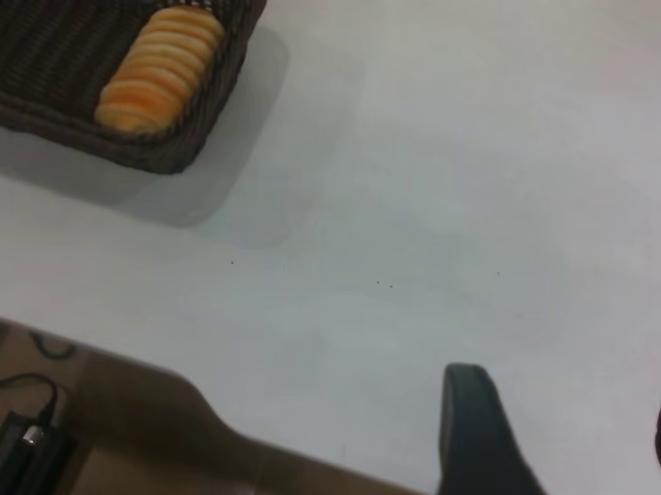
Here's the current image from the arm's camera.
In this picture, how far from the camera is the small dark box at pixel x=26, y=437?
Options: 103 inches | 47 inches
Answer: 47 inches
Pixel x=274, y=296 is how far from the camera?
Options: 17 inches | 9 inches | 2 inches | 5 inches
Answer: 17 inches
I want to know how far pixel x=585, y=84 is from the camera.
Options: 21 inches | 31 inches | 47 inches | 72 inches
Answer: 21 inches
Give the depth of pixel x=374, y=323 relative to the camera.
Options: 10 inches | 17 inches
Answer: 17 inches
